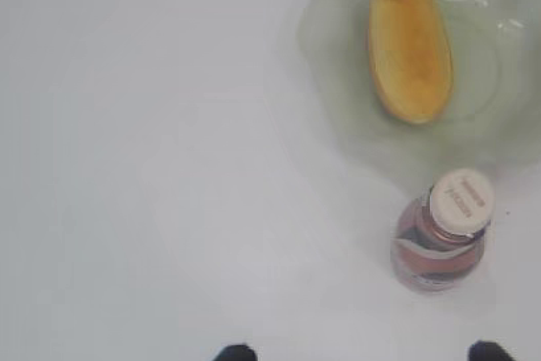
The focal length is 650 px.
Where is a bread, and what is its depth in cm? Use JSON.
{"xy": [408, 41], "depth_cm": 45.4}
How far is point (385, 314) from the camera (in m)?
0.472
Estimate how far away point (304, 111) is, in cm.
51.0
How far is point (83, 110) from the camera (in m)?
0.513
